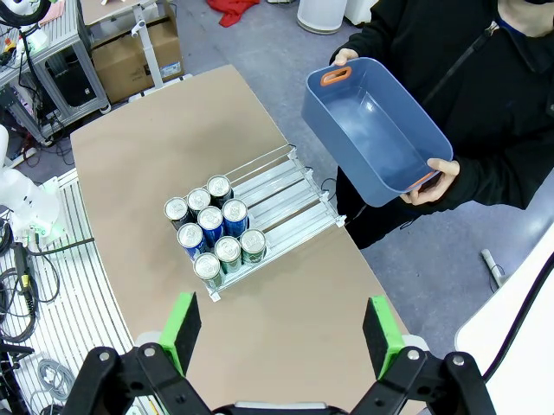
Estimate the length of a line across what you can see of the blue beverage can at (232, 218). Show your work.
Physical size ≈ 4.9 cm
Edge pixels: (223, 219), (247, 217)
Size in the image = √((247 - 223)² + (219 - 217)²) = 24 px
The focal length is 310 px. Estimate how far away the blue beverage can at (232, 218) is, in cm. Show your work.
Depth = focal length · physical size / size in the image = 310 · 4.9 / 24 = 63.3 cm
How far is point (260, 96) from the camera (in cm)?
203.3
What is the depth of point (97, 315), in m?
0.774
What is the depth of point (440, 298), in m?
1.683
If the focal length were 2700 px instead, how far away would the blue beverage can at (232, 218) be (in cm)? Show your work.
Depth = focal length · physical size / size in the image = 2700 · 4.9 / 24 = 551.3 cm
